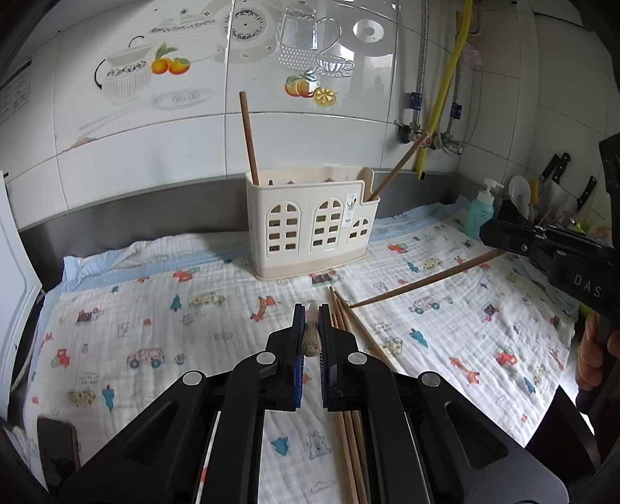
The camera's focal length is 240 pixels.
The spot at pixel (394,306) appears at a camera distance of 0.31 m.
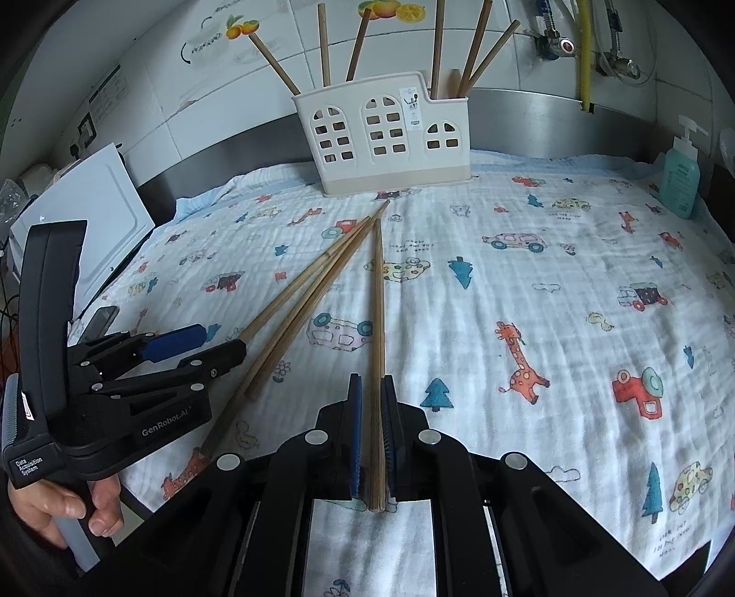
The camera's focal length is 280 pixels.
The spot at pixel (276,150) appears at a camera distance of 0.41 m.
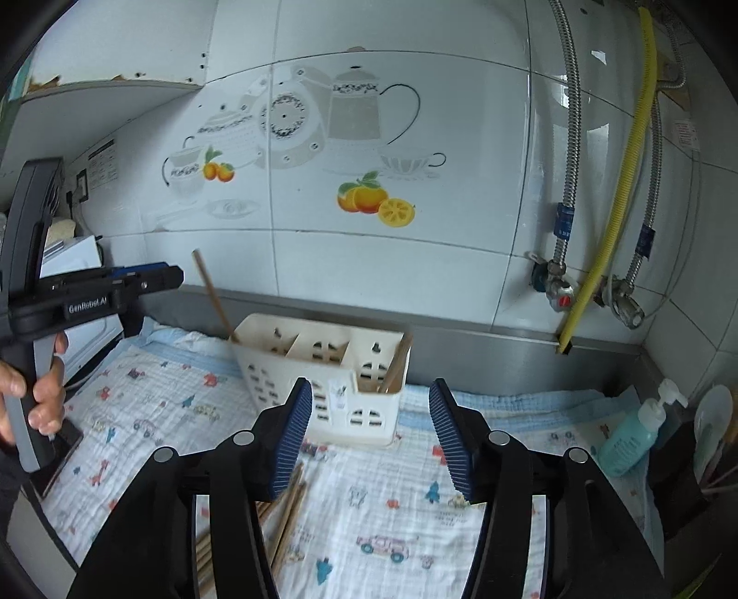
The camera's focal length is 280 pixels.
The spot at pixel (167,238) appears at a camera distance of 0.43 m.
